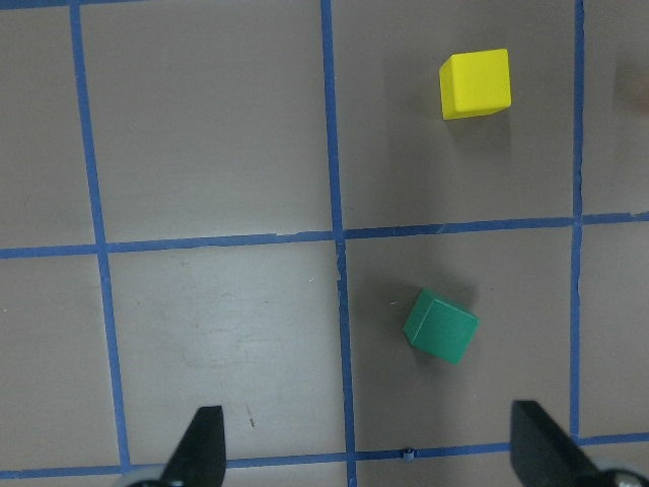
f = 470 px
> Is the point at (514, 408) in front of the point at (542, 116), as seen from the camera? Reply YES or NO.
YES
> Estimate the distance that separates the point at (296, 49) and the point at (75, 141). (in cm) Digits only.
23.5
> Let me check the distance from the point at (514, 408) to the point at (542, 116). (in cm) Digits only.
39.6
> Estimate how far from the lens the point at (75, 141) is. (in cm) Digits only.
46.1
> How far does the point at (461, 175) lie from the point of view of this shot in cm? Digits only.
47.0
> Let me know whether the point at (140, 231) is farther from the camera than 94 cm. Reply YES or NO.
NO
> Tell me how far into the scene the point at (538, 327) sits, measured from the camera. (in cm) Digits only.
49.0
